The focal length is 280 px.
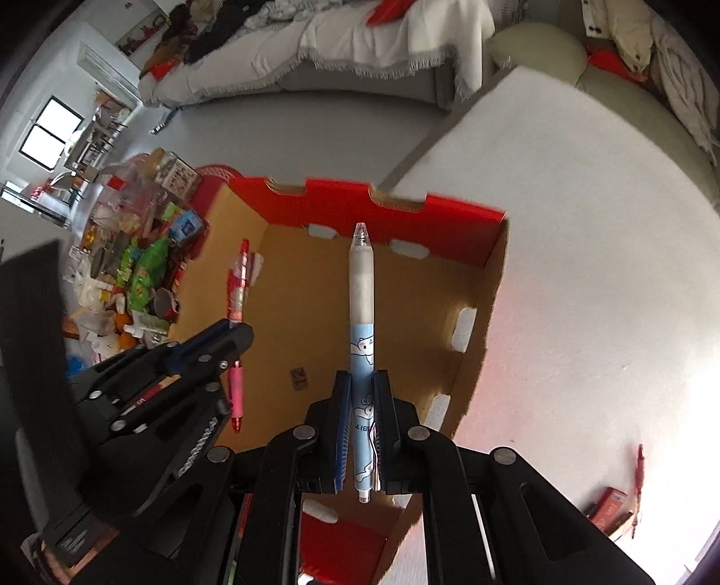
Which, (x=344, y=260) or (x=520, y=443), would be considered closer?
(x=520, y=443)

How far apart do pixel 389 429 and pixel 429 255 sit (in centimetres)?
18.7

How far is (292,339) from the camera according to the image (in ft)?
0.837

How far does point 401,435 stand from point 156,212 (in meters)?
0.868

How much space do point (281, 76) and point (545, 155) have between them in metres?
1.177

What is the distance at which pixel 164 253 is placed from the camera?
553 millimetres

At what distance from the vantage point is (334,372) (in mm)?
238

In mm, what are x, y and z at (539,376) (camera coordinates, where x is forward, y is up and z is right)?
(194, -57, 146)

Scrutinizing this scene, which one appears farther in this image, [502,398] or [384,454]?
[502,398]

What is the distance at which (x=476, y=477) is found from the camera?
0.061 m

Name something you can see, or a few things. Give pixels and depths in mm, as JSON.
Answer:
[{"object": "white table", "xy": [585, 270], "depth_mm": 198}, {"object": "light blue pen", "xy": [363, 315], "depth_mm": 108}]

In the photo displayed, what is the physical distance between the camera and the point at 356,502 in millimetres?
208

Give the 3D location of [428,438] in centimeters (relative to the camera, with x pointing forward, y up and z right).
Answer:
(7.2, -3.7, 1.9)

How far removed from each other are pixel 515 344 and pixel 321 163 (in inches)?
38.69

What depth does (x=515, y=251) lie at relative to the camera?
22.1cm

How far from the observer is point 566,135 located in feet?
0.741

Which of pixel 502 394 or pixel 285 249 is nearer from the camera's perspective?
pixel 502 394

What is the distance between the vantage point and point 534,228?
0.220m
